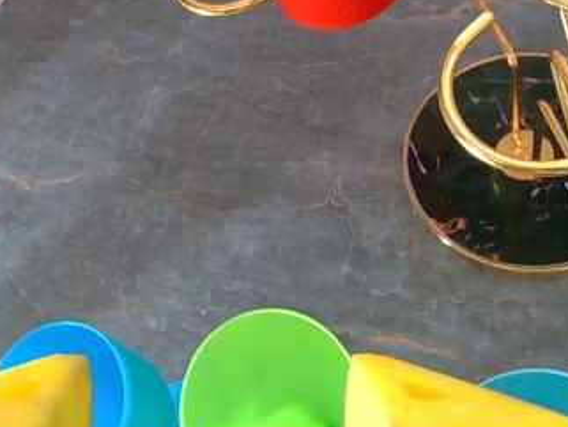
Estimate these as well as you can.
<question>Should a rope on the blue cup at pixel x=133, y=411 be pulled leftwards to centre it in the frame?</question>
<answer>No.</answer>
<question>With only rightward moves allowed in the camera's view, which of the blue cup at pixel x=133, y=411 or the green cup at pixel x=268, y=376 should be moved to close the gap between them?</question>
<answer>The blue cup.</answer>
